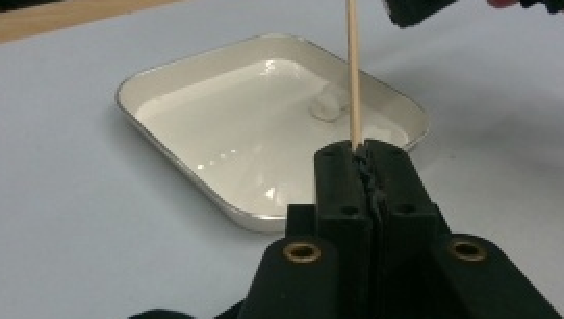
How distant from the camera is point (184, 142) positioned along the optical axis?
270 millimetres

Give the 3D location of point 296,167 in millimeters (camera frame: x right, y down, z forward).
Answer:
(9, 5, 260)

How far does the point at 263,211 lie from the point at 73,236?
3.49 inches

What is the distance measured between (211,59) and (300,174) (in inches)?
4.54

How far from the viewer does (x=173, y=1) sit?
463 mm

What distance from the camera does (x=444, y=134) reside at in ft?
0.975

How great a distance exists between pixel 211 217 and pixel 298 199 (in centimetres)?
4.6

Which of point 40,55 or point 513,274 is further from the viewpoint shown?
point 40,55

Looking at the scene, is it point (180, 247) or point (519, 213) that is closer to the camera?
point (180, 247)

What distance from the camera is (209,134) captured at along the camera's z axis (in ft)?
0.908

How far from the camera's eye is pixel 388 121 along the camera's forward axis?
29.8 centimetres

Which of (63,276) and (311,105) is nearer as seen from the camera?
(63,276)

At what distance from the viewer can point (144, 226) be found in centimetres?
22.2

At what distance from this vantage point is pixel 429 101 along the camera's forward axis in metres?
0.327

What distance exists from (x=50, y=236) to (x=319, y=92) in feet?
0.608

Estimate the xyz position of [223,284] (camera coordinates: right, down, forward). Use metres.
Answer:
(-0.025, 0.055, 0.200)

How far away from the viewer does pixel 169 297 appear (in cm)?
19.4

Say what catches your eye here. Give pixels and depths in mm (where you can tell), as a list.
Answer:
- thin wooden skewer (352, 30)
- tray (186, 80): 310 mm
